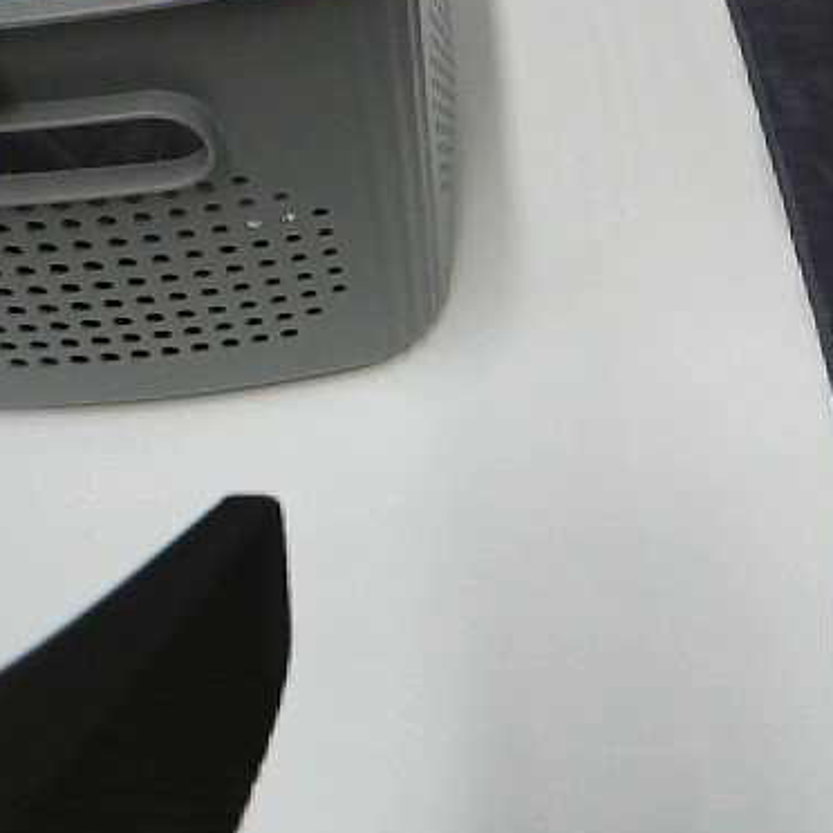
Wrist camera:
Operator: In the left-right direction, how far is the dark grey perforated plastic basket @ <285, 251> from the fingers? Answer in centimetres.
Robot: Close to 8.7 cm to the left.
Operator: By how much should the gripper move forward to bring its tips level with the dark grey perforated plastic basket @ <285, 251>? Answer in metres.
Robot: That'd be 0.242 m.
